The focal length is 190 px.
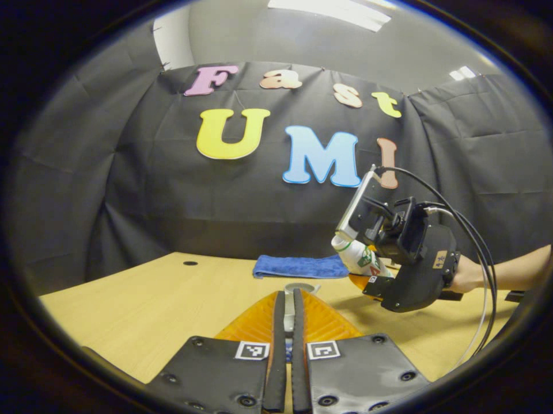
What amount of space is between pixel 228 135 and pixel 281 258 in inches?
26.59

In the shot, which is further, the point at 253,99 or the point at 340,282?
the point at 253,99

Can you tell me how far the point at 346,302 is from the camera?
0.369 meters

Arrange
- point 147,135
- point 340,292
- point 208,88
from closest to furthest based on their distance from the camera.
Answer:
1. point 340,292
2. point 147,135
3. point 208,88

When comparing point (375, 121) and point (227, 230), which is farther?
point (375, 121)

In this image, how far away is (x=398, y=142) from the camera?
88.2cm

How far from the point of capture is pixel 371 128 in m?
0.868

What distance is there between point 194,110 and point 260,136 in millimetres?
411

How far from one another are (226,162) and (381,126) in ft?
3.010

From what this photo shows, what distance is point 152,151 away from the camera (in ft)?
2.316

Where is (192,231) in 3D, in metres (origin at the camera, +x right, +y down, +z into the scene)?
(-0.378, 0.123, 0.761)

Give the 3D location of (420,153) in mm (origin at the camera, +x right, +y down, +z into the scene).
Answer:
(882, -383, 834)

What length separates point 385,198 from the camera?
0.851 metres

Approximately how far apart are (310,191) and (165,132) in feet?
2.609

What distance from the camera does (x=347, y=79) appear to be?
2.927 feet

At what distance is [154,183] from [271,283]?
27.57 inches

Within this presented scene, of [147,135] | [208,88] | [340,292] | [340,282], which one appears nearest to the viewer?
[340,292]

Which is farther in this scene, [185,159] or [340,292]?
[185,159]

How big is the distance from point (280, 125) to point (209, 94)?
474 millimetres

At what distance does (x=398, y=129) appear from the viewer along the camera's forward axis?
2.924 ft

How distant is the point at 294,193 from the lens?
796 millimetres

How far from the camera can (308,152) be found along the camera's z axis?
81.5 centimetres

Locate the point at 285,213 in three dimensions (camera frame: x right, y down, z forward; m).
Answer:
(0.038, 0.032, 0.787)
